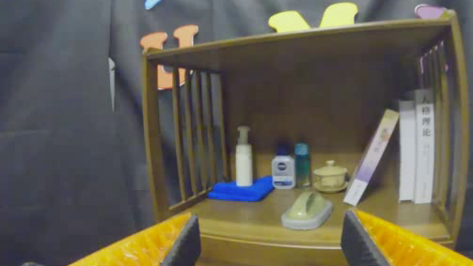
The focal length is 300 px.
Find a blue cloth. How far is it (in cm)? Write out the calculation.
Location: (244, 194)
Edge pixels: (208, 196), (273, 187)
Size in the image = sqrt((273 - 208)^2 + (196 - 187)^2) = 66 px
Real size: about 16.4 cm
Depth = focal length * real size / size in the image = 300 * 16.4 / 66 = 74.5 cm
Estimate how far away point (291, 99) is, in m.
0.812
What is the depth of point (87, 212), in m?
1.072
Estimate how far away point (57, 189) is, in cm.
98.8
